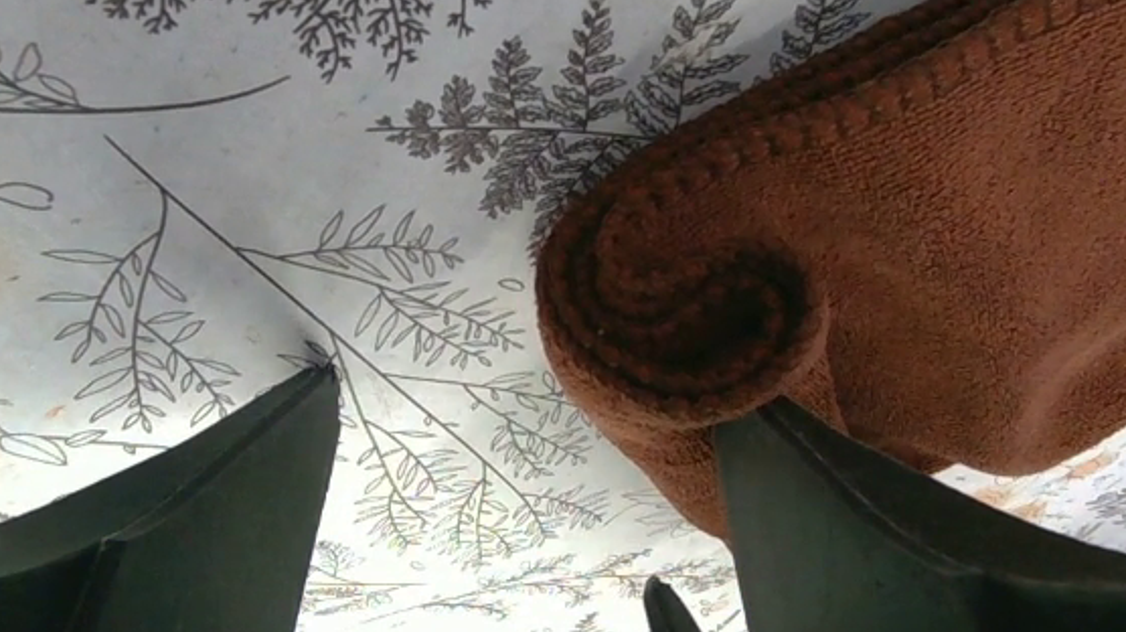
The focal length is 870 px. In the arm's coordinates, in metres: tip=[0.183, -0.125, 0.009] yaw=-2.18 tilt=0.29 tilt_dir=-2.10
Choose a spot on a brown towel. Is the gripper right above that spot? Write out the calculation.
Brown towel: pixel (1041, 199)
Going straight down, the gripper lands at: (506, 340)
Gap right in the picture ≈ 0.090 m
Gap up in the picture ≈ 0.024 m
Picture right, in the arm's axes = (cos(yaw), sin(yaw)) = (cos(-2.18), sin(-2.18)) = (-0.572, -0.820)
Picture up, in the arm's axes = (-sin(yaw), cos(yaw)) = (0.820, -0.572)
Move = gap right · picture right + gap up · picture up = 0.090 · (-0.572, -0.820) + 0.024 · (0.820, -0.572) = (-0.032, -0.088) m
Goal = tip + move = (0.183, -0.125) + (-0.032, -0.088) = (0.151, -0.213) m
Distance to move = √((-0.032)² + (-0.088)²) = 0.094 m
Lined up (within 0.02 m)? 0.094 ≥ 0.02, so no
